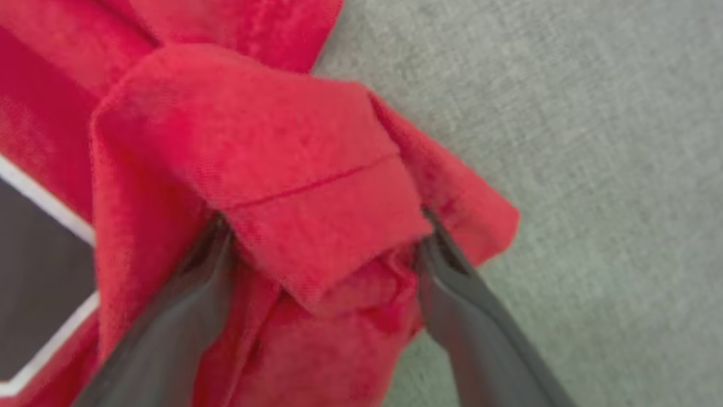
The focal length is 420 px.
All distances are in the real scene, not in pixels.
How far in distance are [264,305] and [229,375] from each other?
1.8 cm

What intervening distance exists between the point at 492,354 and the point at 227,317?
5.4cm

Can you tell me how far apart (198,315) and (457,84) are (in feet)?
0.26

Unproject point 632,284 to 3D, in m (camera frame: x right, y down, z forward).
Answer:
(0.077, 0.023, 0.126)

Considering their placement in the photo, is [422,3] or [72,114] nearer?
[72,114]

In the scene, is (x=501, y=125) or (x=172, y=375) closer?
(x=172, y=375)

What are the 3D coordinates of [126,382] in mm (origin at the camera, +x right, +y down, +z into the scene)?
(-36, 27, 60)

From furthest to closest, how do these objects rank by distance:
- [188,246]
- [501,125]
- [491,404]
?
[501,125] → [188,246] → [491,404]

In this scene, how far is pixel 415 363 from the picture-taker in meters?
0.11

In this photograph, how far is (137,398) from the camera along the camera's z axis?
0.196 feet

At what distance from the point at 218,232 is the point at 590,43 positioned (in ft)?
0.34

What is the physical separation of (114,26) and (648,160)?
5.42 inches

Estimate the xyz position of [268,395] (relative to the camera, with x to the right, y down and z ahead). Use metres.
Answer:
(-0.022, 0.045, 0.096)

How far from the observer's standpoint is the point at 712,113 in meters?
0.13

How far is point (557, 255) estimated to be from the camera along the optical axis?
11.8 cm

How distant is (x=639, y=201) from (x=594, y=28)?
0.162 ft

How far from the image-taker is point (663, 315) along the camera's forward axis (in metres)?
0.13

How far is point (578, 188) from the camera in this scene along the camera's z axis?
0.12 metres

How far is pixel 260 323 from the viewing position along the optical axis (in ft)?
0.30

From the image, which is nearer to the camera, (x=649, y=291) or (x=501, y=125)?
(x=501, y=125)

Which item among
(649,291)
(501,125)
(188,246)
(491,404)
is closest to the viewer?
(491,404)

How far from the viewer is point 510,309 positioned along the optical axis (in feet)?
0.38

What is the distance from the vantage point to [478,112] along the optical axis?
10.6cm
